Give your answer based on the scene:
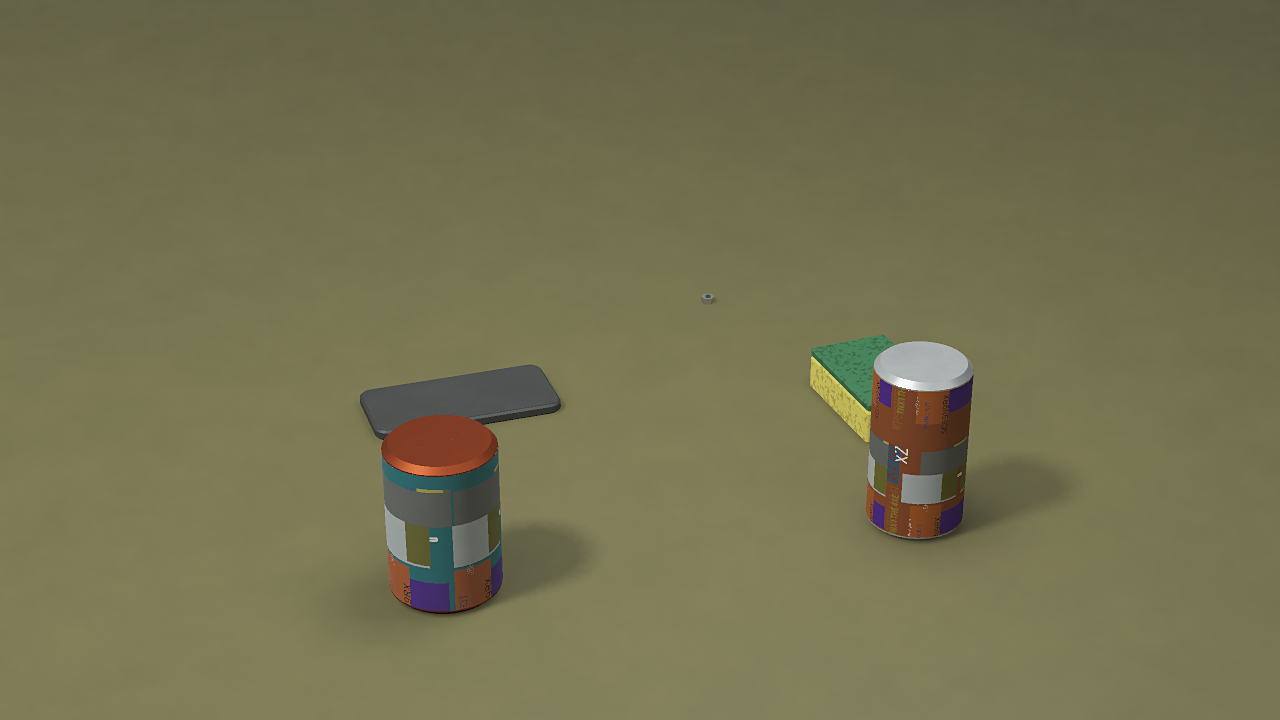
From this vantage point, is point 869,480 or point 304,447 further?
point 304,447

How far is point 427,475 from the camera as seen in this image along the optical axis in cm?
140.6

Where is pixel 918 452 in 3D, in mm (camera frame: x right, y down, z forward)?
(184, 61, 1499)

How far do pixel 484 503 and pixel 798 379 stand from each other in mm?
384

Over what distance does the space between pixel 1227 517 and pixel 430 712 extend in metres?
0.574

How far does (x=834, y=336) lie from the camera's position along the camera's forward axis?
5.908 ft

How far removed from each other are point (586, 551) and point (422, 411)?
0.217 meters

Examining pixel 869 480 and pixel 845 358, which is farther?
pixel 845 358

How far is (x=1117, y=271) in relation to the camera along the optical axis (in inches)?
74.98

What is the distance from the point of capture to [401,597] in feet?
4.797

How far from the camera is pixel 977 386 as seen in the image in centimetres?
172.8

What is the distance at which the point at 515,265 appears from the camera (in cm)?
191.6

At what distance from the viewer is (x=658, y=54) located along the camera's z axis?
2.363 metres

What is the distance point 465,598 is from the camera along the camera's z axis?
4.766 ft

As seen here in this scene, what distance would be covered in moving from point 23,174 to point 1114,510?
3.510 feet

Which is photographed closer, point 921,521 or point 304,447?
point 921,521

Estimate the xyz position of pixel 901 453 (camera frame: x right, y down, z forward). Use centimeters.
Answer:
(17.3, 6.2, 150.3)
